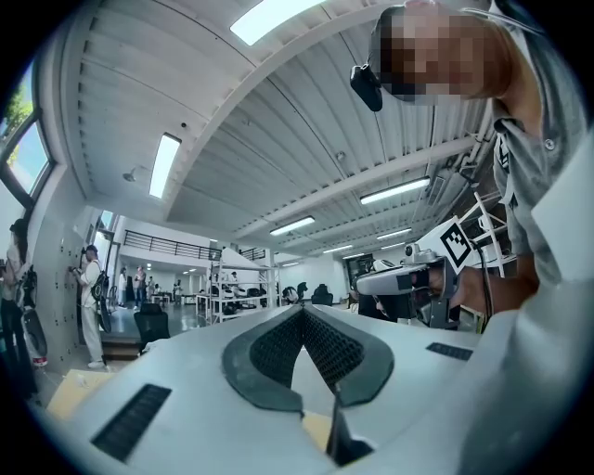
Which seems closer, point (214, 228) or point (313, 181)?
point (313, 181)

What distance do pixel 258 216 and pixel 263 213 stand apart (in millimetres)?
158

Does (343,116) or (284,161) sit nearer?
(343,116)

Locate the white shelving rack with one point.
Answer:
(243, 287)

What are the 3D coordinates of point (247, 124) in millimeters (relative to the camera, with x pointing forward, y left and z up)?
(1222, 577, 1220)

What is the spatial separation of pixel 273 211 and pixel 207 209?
144.1 cm

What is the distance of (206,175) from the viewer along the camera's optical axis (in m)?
1.796

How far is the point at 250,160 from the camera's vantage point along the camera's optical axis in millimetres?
1692

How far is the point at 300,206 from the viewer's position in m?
2.751

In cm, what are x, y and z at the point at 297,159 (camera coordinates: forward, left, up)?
(178.6, 4.4, 108.0)

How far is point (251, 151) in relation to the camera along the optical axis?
1.571 meters

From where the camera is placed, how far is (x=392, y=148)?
160.1 centimetres

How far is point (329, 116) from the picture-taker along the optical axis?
122.5 cm

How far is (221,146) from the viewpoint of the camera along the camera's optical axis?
1.402m

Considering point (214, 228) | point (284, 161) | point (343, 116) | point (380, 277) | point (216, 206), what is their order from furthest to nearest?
1. point (214, 228)
2. point (216, 206)
3. point (284, 161)
4. point (343, 116)
5. point (380, 277)

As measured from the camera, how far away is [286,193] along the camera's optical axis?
2.522 meters

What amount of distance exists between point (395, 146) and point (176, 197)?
12.234 feet

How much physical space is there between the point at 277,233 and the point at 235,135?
7.428 ft
